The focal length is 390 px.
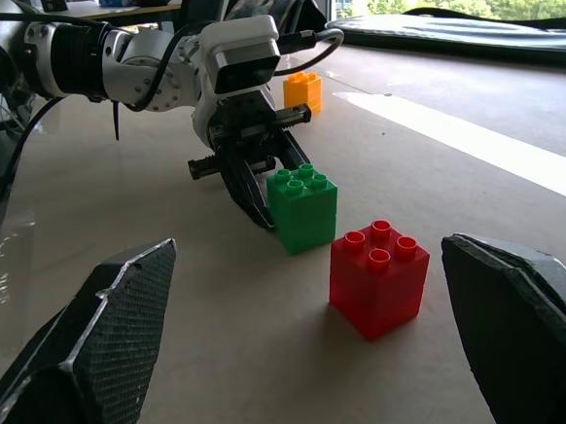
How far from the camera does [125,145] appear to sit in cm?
37.4

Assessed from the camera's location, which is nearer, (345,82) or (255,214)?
(255,214)

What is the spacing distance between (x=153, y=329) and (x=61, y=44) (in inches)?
12.29

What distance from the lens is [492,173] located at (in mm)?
286

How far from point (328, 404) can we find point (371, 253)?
60 millimetres

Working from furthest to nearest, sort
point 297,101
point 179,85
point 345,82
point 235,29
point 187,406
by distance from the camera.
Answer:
point 345,82 → point 297,101 → point 179,85 → point 235,29 → point 187,406

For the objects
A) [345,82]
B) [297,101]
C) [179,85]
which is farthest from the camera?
[345,82]

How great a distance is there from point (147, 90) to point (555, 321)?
32.9 centimetres

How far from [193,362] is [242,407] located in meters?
0.03

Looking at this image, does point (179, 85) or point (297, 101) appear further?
point (297, 101)

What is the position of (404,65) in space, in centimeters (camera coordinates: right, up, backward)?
(18.7, 22.6, -59.1)

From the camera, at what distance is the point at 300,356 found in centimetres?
16.4

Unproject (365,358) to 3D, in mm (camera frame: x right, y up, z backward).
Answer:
(35, -61, -162)

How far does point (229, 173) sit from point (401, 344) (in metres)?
0.15

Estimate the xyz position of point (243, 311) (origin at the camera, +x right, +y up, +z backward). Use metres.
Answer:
(-0.019, -0.049, -0.188)

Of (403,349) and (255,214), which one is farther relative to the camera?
(255,214)

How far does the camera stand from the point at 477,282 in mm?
81

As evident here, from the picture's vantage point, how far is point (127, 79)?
0.32 m

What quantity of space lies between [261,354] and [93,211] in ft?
0.59

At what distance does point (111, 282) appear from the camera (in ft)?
0.23

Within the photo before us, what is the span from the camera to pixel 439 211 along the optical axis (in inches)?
9.75

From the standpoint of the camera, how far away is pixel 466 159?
307 mm

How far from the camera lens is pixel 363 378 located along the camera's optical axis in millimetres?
153
